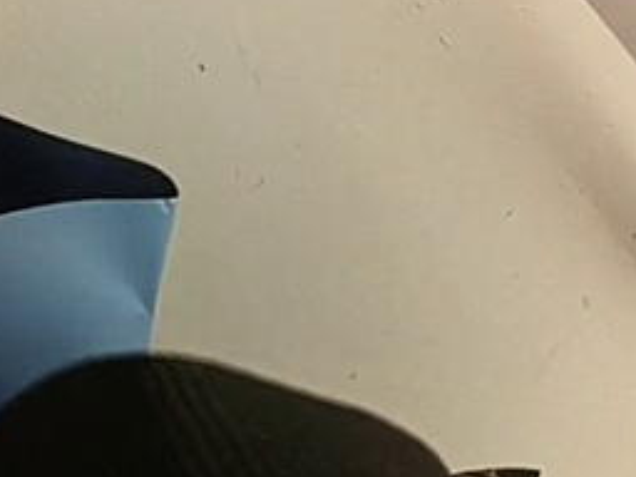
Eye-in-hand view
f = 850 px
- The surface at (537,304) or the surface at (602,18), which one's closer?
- The surface at (537,304)
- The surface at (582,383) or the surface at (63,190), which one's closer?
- The surface at (63,190)
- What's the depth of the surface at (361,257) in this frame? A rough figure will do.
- 327 millimeters
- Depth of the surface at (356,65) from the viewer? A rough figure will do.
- 368 millimeters
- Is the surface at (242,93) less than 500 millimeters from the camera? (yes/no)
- Yes
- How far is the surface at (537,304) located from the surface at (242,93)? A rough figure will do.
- 168 millimeters
